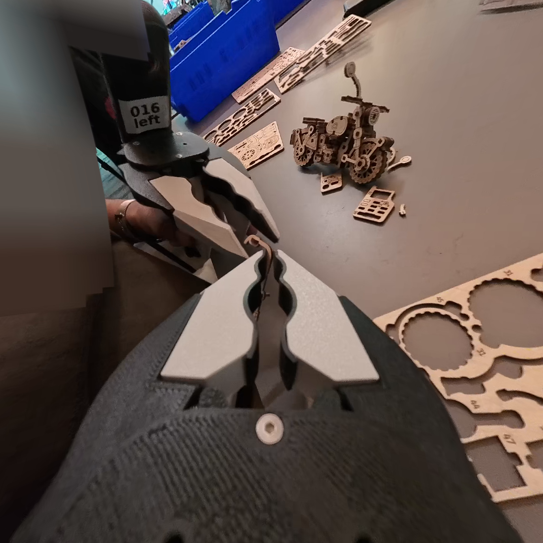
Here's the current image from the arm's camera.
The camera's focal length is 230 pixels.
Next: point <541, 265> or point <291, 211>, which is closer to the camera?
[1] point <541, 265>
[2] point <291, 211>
1

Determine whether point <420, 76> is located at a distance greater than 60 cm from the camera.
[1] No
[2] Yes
1

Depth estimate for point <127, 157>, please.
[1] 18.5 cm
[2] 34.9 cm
1

